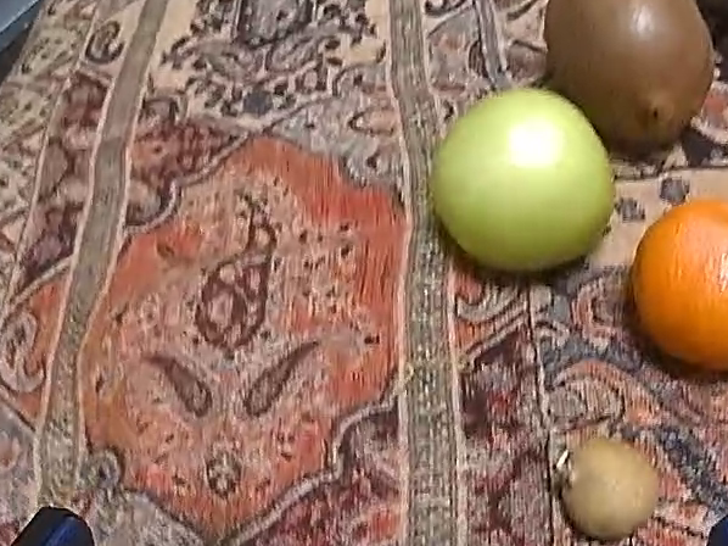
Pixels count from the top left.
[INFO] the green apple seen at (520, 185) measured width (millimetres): 47
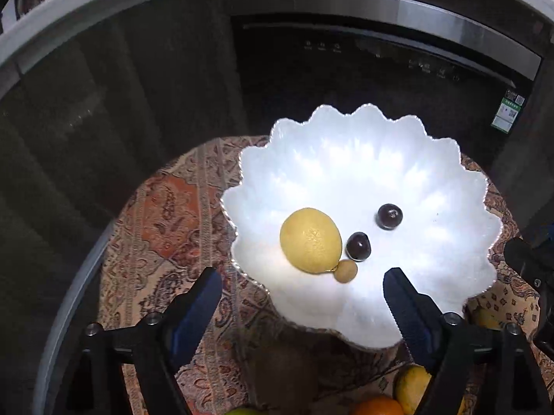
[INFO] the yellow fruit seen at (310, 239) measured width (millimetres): 53
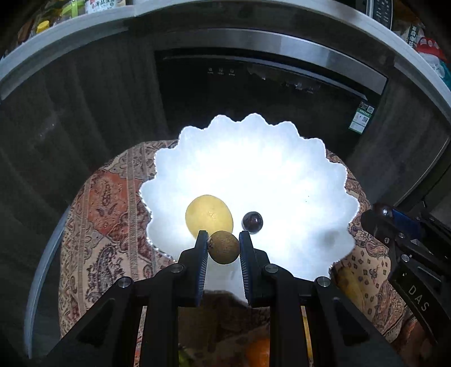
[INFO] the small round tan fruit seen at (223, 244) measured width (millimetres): 23
